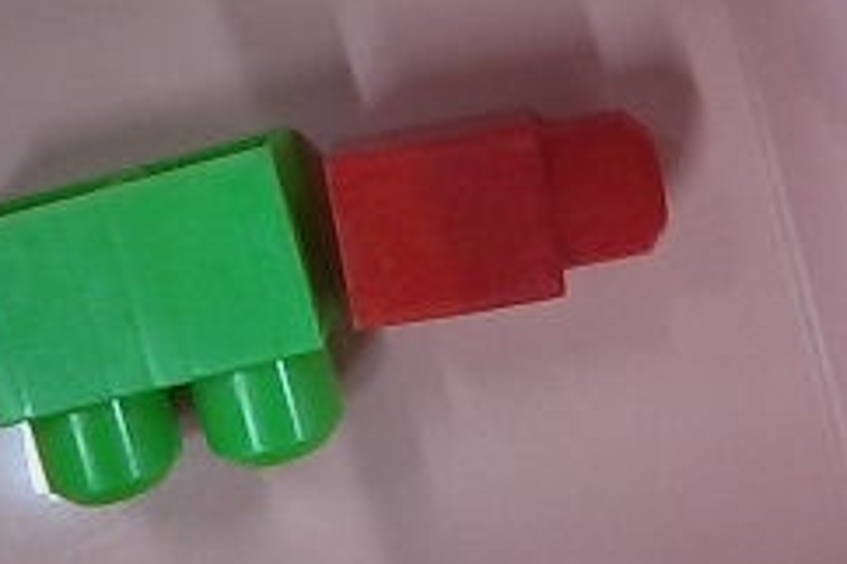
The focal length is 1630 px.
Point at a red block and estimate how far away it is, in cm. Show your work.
Position in the image: (456, 218)
Edge pixels: (338, 239), (662, 184)
Apparent size = √((662 - 338)² + (239 - 184)²) = 329 px
True size ≈ 5.8 cm
Distance = focal length × true size / apparent size = 1630 × 5.8 / 329 = 28.7 cm
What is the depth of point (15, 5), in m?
0.322
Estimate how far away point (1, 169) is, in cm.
32.6
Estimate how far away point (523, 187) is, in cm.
27.8
